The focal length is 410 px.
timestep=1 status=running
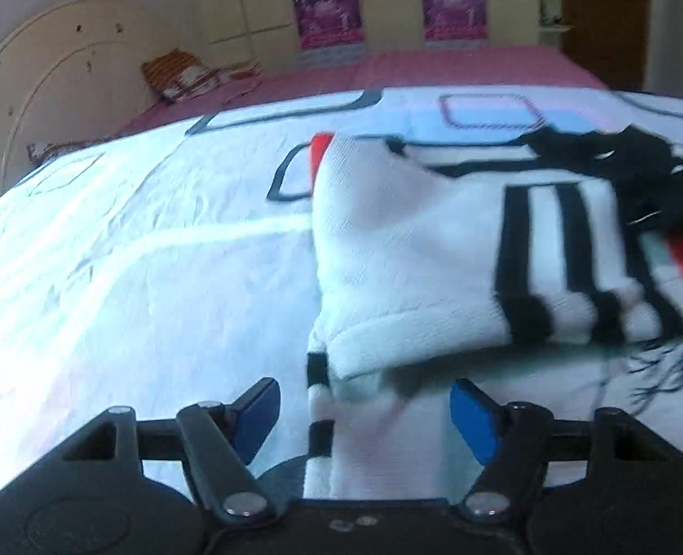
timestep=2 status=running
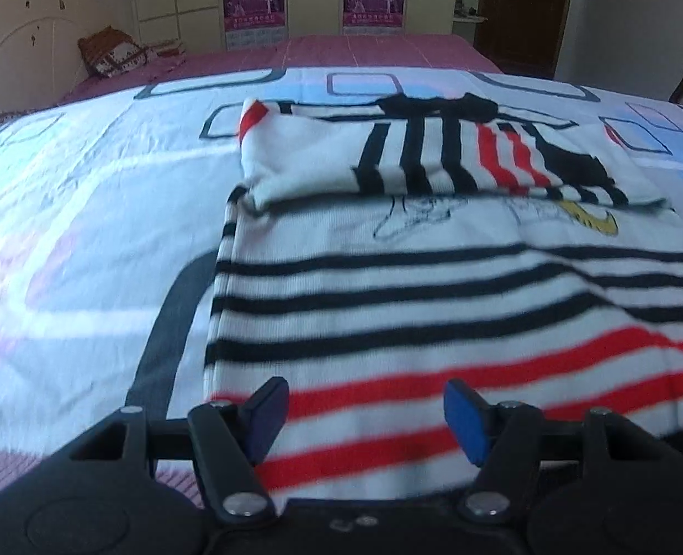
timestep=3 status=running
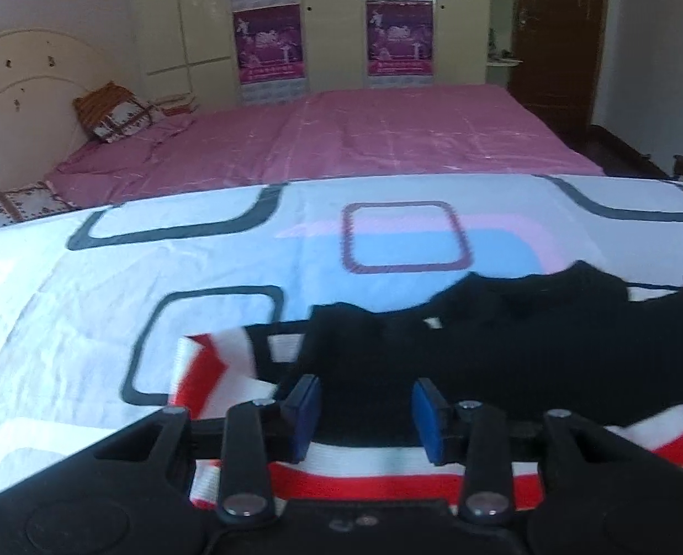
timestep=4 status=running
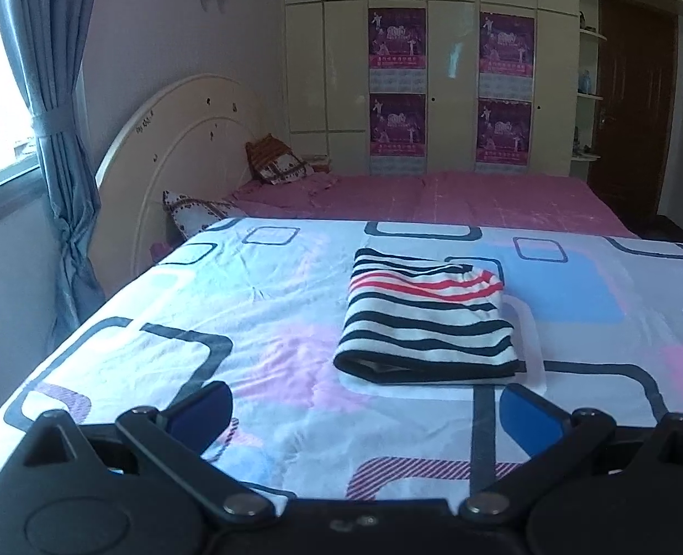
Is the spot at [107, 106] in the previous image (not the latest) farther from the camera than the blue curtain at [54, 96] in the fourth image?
yep
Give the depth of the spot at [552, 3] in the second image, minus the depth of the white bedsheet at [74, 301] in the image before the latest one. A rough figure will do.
218 centimetres
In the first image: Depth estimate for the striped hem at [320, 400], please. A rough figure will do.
16 centimetres
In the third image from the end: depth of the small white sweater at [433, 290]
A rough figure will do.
25 centimetres
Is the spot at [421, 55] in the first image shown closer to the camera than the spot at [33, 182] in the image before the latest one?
nope
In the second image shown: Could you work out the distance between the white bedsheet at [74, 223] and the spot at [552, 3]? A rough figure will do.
366 centimetres
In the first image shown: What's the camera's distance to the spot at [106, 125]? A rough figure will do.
127 centimetres
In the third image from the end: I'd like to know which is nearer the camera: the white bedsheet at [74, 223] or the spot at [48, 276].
the spot at [48, 276]
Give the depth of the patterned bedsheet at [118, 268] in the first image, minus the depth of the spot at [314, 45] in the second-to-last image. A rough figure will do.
-176 centimetres
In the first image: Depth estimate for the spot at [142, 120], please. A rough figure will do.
142 centimetres
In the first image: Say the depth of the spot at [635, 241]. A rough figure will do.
19 centimetres
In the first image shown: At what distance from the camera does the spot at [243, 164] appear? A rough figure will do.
36 centimetres
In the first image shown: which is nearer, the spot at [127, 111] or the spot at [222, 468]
the spot at [222, 468]
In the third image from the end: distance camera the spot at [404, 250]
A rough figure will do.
27 centimetres
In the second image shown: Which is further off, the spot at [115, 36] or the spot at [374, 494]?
the spot at [115, 36]
